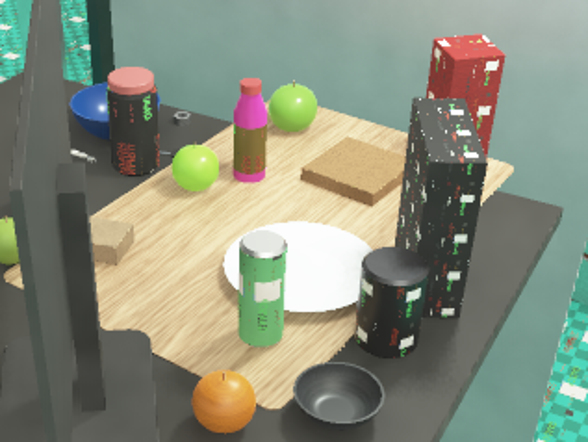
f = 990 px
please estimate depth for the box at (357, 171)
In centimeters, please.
145.6 cm
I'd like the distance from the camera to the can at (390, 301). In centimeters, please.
109.1 cm
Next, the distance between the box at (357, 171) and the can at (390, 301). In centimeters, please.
39.8 cm
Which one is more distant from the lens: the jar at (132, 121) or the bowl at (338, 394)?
The jar
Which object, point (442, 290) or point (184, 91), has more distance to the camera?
Point (184, 91)
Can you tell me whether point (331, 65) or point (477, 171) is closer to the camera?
Point (477, 171)
